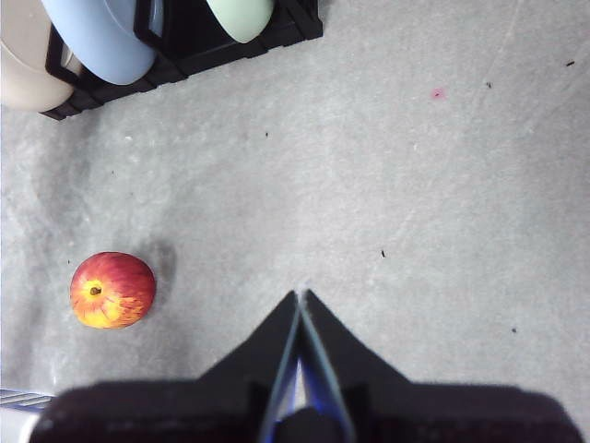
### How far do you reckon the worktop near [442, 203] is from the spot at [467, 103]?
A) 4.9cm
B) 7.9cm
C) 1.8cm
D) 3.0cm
B

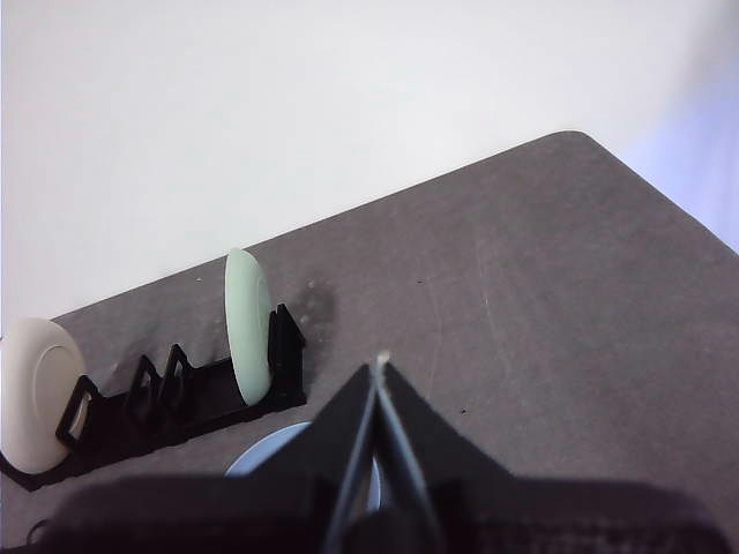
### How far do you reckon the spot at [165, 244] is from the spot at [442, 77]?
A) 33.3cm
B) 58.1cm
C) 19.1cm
B

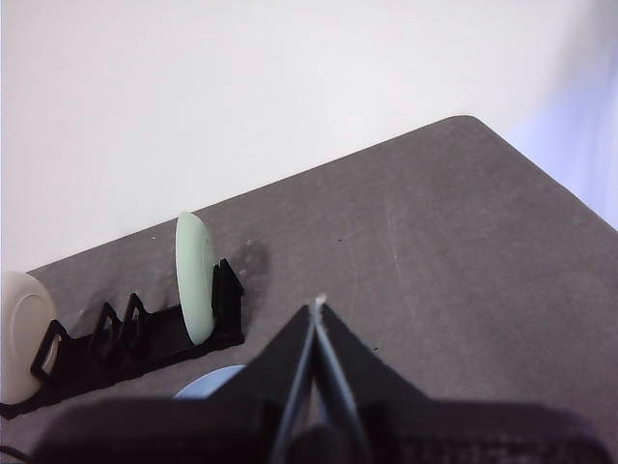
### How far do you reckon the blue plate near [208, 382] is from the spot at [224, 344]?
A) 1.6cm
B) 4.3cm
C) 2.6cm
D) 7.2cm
D

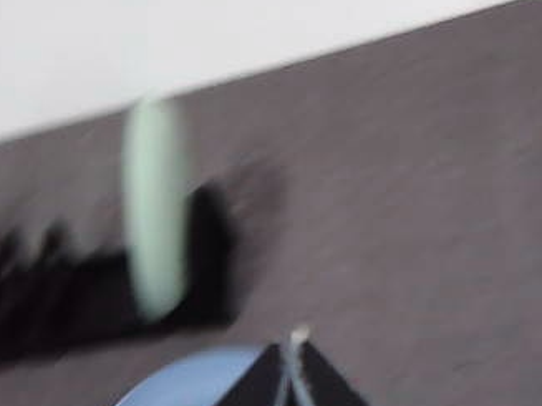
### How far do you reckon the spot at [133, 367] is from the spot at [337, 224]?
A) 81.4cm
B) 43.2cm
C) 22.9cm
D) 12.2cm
C

